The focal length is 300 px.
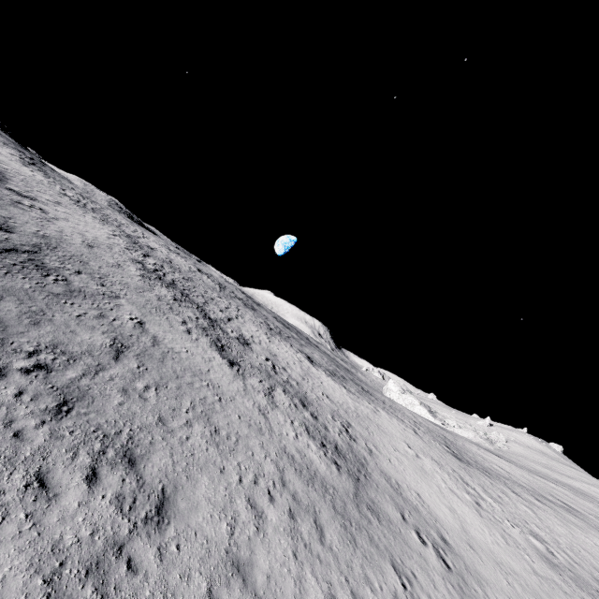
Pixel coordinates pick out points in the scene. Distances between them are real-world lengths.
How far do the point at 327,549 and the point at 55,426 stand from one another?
916 cm

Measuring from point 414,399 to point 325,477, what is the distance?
60.2 meters

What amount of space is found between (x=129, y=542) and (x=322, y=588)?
5.61 metres

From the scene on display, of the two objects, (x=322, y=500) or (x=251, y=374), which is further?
(x=251, y=374)

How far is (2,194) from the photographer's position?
74.3 feet

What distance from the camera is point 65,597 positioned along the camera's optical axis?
5.31 metres

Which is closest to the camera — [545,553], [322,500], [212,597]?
[212,597]

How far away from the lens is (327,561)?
955 cm

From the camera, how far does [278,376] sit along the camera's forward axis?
2350 centimetres

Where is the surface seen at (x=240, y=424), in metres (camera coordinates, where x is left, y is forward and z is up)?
(2.72, 13.70, -5.72)

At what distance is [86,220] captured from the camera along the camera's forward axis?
3428cm

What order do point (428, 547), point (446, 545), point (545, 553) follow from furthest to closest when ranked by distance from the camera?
point (545, 553), point (446, 545), point (428, 547)

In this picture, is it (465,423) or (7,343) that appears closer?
(7,343)

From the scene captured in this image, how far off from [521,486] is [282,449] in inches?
1302

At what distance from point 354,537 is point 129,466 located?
28.0 feet

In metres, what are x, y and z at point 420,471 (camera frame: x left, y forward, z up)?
(-8.76, 21.64, -12.41)

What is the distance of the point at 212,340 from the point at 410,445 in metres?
19.5

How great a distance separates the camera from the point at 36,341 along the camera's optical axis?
10.5m

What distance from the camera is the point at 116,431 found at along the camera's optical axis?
360 inches

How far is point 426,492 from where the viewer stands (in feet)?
61.2

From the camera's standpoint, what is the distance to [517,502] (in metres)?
26.0

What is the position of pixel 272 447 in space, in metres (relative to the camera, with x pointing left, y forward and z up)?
(1.21, 13.57, -6.72)

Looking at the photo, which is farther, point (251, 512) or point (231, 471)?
point (231, 471)
